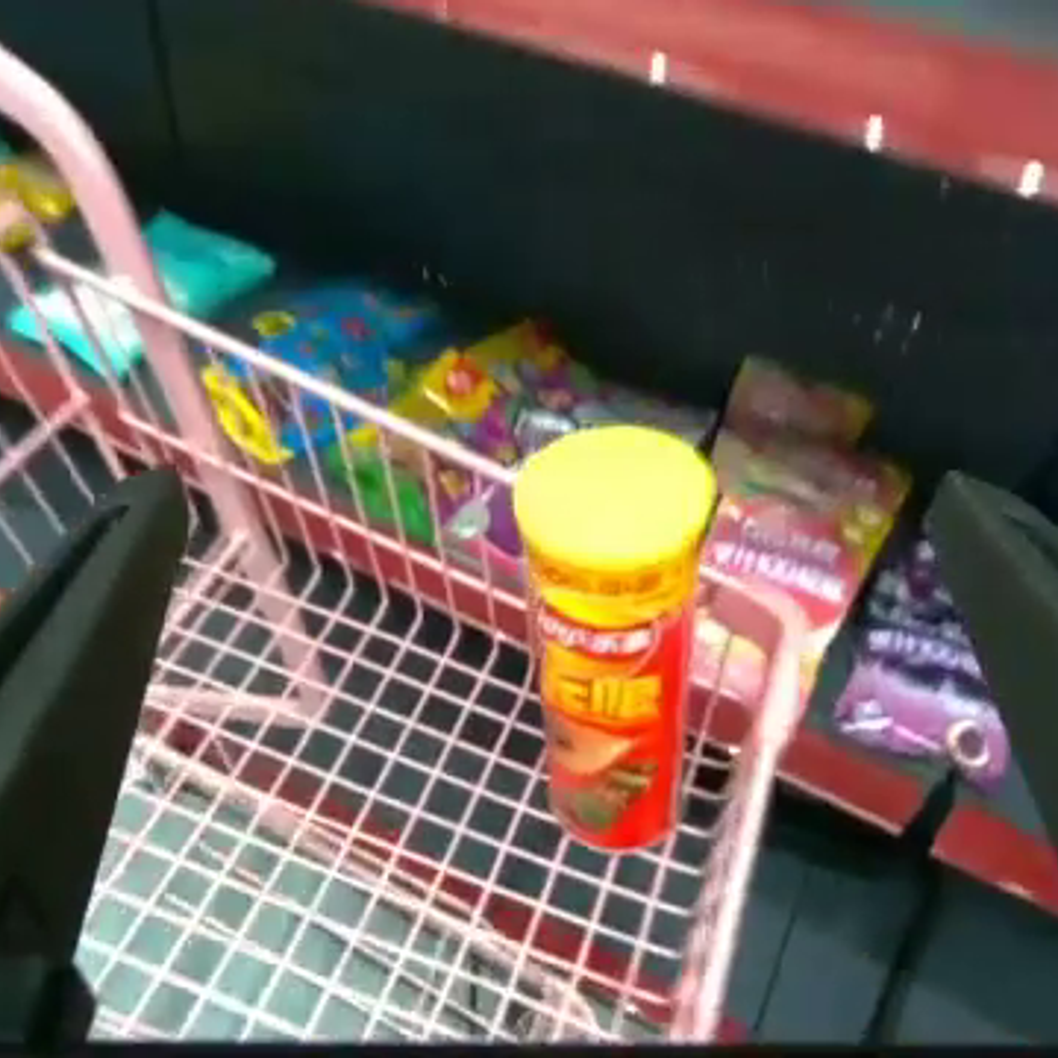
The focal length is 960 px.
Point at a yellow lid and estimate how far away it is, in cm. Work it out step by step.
Position in the image: (615, 489)
Opposite edges: (515, 499), (712, 499)
Span in pixels = 712 - 515 = 197 px
True span ≈ 6.9 cm
Distance from the camera = focal length · true span / span in pixels = 960 · 6.9 / 197 = 33.6 cm
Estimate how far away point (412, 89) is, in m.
0.80
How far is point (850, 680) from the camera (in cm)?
64.9
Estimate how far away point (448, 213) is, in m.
0.86
